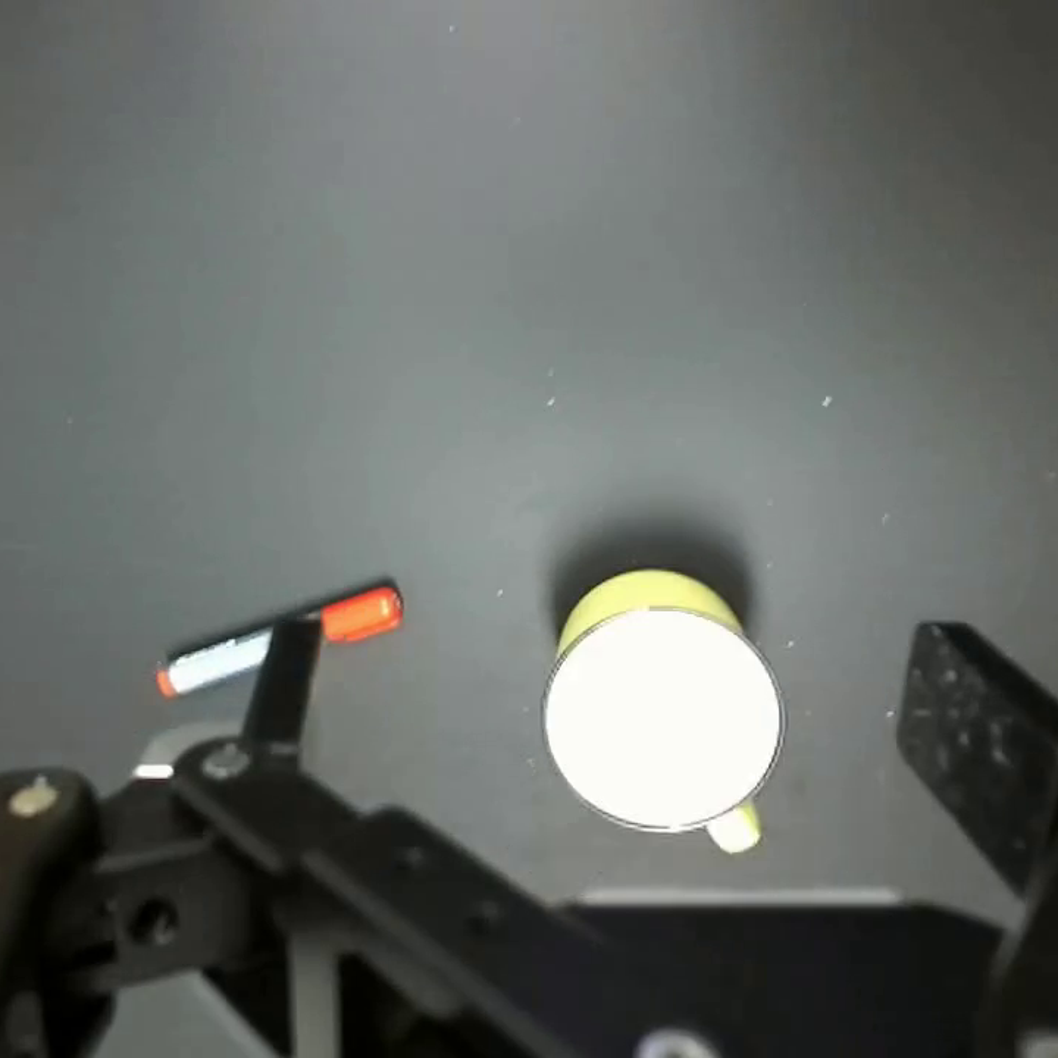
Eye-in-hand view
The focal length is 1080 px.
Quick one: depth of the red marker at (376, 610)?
20.4 inches.

